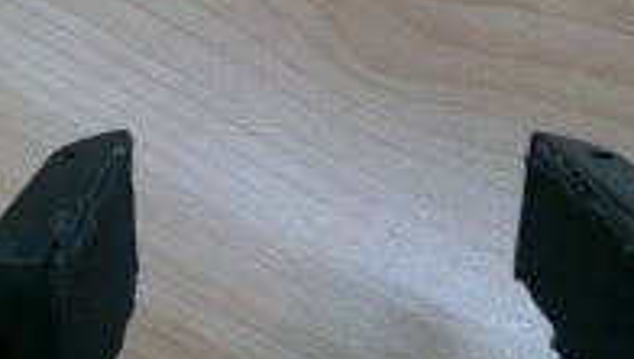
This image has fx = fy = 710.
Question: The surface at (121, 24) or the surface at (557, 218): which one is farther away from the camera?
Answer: the surface at (121, 24)

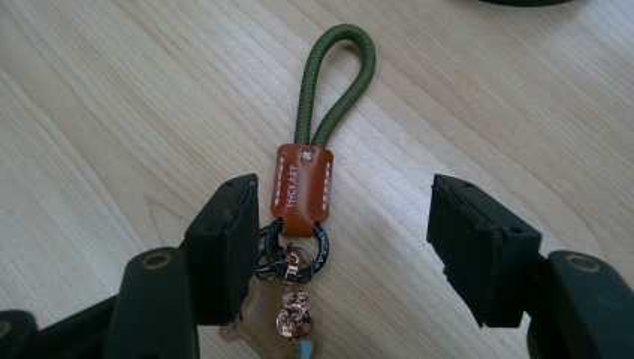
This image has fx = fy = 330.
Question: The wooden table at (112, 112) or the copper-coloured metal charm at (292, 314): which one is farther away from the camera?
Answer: the wooden table

